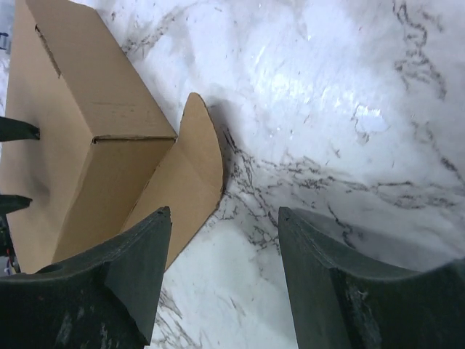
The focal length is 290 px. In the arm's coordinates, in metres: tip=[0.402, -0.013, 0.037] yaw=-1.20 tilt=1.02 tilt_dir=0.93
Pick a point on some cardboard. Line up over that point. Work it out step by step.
Cardboard: at (104, 158)
Going straight down, the gripper lands at: (251, 207)
Offset right in the picture ≈ -0.079 m
Offset up in the picture ≈ 0.031 m
Picture right, in the arm's axes = (cos(yaw), sin(yaw)) = (cos(-1.20), sin(-1.20)) = (0.362, -0.932)
Picture up, in the arm's axes = (-sin(yaw), cos(yaw)) = (0.932, 0.362)
Move = offset right * picture right + offset up * picture up = -0.079 * (0.362, -0.932) + 0.031 * (0.932, 0.362) = (0.000, 0.085) m
Goal = tip + move = (0.402, -0.013) + (0.000, 0.085) = (0.402, 0.072) m
Length of the move = sqrt(0.000^2 + 0.085^2) = 0.085 m
Lined up already (within 0.02 m)? 0.085 >= 0.02, so no
